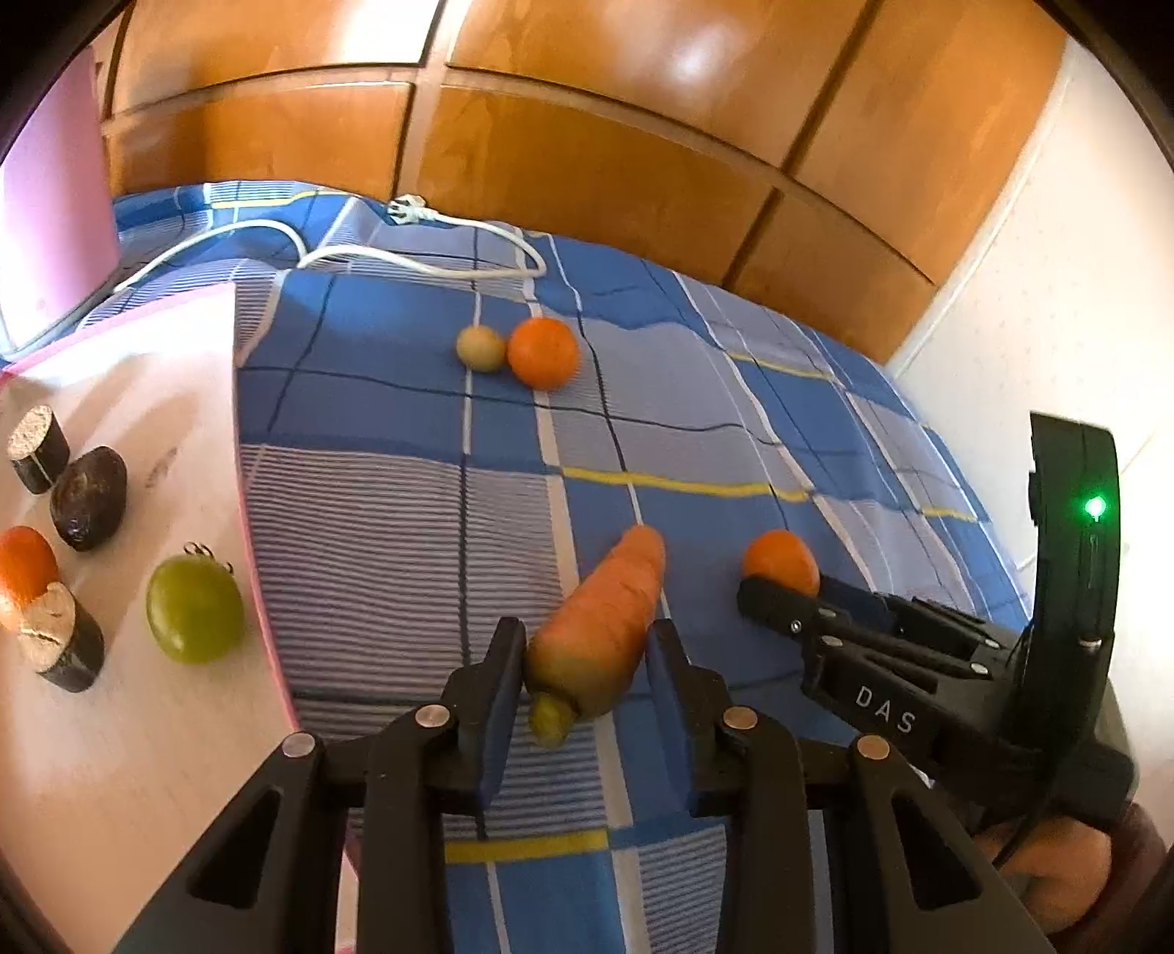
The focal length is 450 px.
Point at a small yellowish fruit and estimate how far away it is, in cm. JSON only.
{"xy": [478, 346], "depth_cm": 22.3}
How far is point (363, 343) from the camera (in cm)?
21.6
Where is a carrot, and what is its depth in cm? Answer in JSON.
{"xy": [585, 657], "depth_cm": 10.3}
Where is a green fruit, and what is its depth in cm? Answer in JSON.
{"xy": [213, 614], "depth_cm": 9.2}
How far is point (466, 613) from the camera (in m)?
0.149
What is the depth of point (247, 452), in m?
0.153
